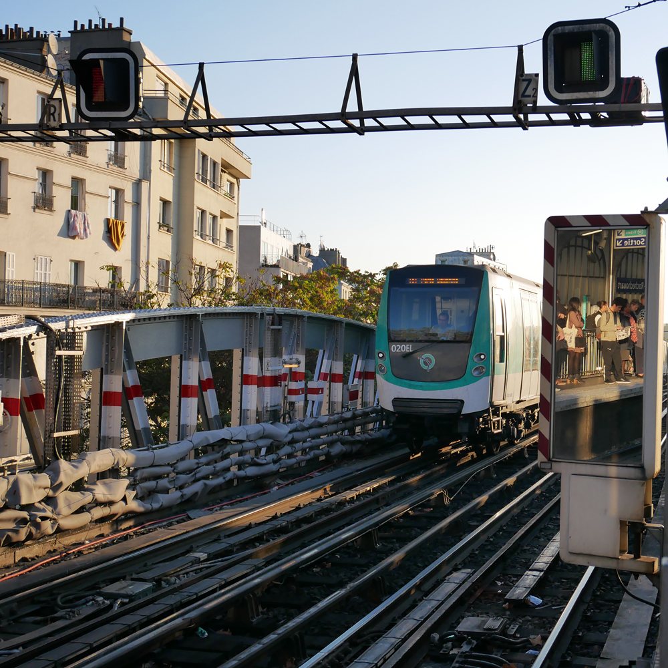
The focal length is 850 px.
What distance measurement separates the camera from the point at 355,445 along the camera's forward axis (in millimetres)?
17453

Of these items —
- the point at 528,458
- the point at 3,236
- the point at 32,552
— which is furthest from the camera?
the point at 3,236

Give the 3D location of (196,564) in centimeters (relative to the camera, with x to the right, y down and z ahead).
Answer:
(-137, 230, 844)

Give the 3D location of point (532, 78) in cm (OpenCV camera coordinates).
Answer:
(237, -306, 1014)

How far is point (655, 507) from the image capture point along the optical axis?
40.1ft

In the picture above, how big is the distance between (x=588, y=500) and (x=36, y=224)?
1194 inches

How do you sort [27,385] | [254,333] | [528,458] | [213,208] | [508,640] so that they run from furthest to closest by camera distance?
[213,208] > [528,458] > [254,333] > [27,385] > [508,640]

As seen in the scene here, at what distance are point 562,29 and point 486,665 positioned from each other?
20.7 feet

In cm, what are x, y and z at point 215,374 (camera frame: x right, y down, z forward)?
(-339, 115, 2419)

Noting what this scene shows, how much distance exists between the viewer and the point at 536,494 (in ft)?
43.9

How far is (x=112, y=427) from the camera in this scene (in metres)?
11.3

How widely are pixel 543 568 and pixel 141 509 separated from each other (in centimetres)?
481

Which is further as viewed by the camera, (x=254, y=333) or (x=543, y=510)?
(x=254, y=333)

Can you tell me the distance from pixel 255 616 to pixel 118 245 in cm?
3024

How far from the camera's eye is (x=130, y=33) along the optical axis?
1449 inches

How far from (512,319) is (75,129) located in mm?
9979

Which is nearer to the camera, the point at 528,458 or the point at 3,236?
the point at 528,458

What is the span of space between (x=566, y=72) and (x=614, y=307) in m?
4.97

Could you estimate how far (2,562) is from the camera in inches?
325

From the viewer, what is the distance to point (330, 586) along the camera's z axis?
8125 millimetres

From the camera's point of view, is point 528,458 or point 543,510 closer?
point 543,510

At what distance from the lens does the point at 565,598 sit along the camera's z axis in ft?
26.0

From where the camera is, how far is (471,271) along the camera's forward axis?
52.0 ft
